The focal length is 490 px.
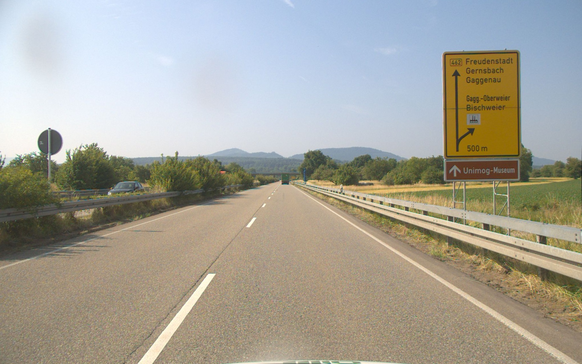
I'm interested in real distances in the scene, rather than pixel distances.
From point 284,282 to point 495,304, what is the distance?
298 cm

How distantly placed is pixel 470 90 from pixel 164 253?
10.6 m

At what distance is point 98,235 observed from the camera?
13397 millimetres

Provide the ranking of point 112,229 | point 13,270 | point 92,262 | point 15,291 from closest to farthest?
point 15,291 < point 13,270 < point 92,262 < point 112,229

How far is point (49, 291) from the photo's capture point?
262 inches

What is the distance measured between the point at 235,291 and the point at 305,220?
12666 mm

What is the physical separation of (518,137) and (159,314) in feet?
43.3

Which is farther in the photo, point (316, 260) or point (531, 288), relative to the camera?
point (316, 260)

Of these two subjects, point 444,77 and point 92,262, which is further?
point 444,77

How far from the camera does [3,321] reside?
17.4 feet

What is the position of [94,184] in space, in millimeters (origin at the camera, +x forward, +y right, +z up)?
(49562, -20427, -545)

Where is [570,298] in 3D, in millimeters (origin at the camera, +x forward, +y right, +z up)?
(6499, 3651, -1511)

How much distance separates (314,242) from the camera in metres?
12.4

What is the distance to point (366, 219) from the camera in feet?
65.4

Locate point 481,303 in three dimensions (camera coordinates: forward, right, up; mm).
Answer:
(6333, 2398, -1531)

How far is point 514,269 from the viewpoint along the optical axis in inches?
322

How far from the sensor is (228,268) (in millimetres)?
8551

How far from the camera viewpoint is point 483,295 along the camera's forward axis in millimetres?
6763

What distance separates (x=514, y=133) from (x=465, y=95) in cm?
192

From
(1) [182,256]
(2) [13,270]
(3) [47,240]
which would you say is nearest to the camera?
(2) [13,270]

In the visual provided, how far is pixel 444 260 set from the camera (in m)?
10.2

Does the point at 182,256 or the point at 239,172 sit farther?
the point at 239,172

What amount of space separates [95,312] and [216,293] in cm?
164
